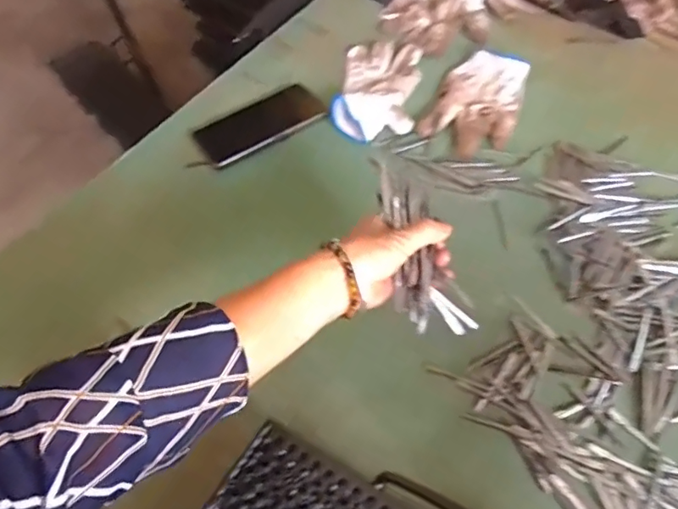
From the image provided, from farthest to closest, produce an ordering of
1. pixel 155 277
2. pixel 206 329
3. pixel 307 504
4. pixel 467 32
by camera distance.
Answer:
pixel 467 32 > pixel 155 277 > pixel 307 504 > pixel 206 329

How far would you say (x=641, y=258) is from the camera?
1.727 ft

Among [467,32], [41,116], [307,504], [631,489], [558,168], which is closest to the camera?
[307,504]

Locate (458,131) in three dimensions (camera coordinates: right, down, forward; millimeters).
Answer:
(152, -154, 646)

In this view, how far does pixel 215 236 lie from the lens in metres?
0.686

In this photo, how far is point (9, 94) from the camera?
4.805 feet

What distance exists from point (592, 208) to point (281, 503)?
1.459 ft

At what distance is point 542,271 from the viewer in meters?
0.535

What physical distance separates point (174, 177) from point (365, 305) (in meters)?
0.365

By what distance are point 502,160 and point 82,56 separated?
4.336 feet

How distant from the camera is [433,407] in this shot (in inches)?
18.26

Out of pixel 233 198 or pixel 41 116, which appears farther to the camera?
pixel 41 116

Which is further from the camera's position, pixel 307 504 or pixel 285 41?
pixel 285 41

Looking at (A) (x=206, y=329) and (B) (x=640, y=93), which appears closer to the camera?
(A) (x=206, y=329)

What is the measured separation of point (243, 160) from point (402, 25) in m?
0.321

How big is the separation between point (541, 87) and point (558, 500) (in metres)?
0.517

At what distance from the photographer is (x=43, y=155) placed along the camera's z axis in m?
1.561

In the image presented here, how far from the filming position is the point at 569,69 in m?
0.702

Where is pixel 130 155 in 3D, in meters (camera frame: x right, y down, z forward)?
(-0.254, -0.122, 0.665)

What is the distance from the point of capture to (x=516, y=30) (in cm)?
73.9

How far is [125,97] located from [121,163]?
1.035 metres

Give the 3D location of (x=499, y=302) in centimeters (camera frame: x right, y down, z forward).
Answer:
(16.4, 4.9, 51.9)

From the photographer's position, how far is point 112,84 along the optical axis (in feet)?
5.043
